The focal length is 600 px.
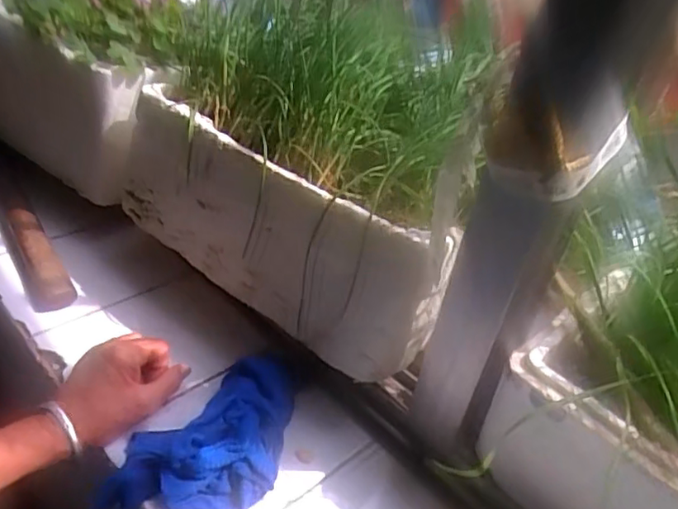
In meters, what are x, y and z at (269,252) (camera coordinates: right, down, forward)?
(-0.069, -0.002, 0.598)

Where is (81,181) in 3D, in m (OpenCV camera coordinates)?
(-0.314, -0.089, 0.727)

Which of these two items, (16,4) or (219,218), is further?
(16,4)

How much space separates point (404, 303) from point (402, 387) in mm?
138

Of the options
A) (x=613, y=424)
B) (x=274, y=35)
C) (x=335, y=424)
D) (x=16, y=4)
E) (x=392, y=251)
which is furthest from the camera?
(x=16, y=4)

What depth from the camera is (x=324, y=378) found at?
56.5 centimetres

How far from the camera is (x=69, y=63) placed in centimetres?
65.8

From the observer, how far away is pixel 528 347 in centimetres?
44.6

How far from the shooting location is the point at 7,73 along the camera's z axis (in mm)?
761

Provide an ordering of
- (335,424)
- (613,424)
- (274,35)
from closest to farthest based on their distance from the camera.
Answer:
(613,424) → (335,424) → (274,35)

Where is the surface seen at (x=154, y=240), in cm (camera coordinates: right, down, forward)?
(-20.4, -1.5, 66.1)

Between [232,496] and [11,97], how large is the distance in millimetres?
589

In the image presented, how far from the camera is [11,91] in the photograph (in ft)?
2.50

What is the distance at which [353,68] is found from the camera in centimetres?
55.7

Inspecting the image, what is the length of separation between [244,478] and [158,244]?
28.4cm

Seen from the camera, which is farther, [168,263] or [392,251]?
[168,263]

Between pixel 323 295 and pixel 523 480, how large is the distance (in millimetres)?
230

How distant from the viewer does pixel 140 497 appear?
0.48 m

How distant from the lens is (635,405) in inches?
16.09

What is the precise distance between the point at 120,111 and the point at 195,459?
0.39 meters

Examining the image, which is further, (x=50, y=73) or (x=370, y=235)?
(x=50, y=73)

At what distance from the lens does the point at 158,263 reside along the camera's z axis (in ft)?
2.16

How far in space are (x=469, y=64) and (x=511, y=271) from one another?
0.683 ft
